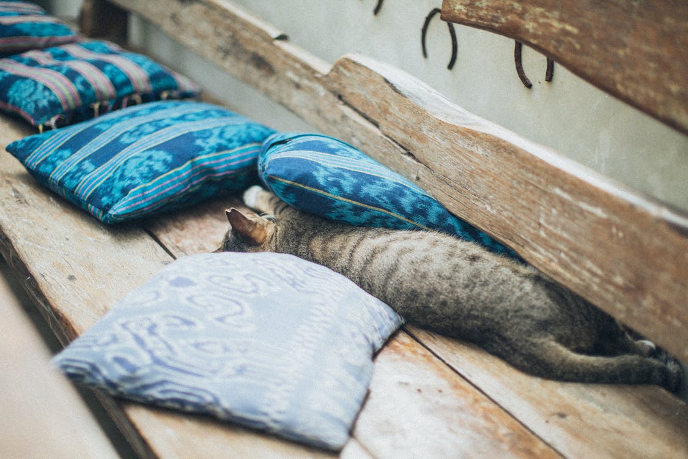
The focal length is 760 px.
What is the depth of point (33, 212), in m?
1.151
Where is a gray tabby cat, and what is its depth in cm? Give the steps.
Pixel: (460, 293)
Edges: (229, 210), (680, 379)
Size in the image = √((680 − 229)² + (379 − 210)²) = 482 px
True size ≈ 62.0 cm
Depth = focal length × true size ÷ size in the image = 760 × 62.0 ÷ 482 = 97.8 cm
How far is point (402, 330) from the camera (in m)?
1.010
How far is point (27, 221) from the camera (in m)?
1.124
